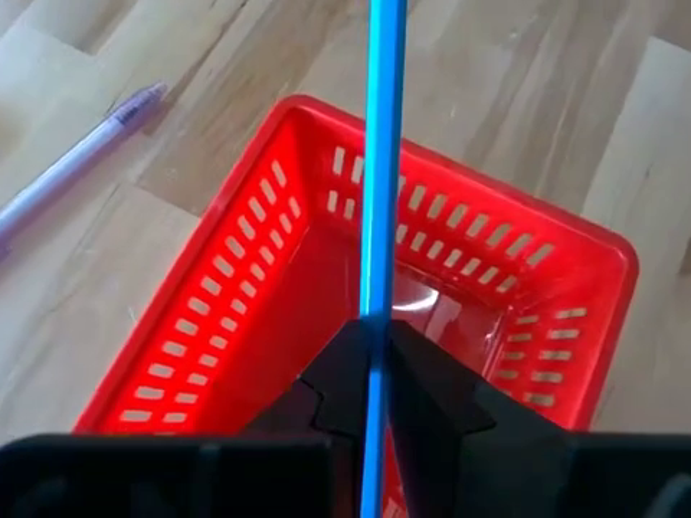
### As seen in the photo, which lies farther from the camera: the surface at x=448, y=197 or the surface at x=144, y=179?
surface at x=144, y=179

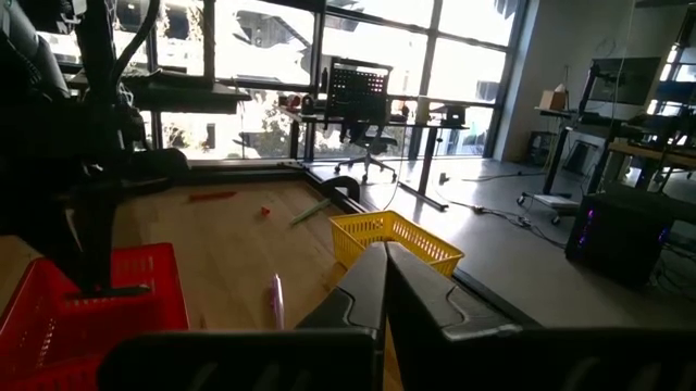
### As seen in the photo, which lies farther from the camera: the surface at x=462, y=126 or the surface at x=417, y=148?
surface at x=417, y=148

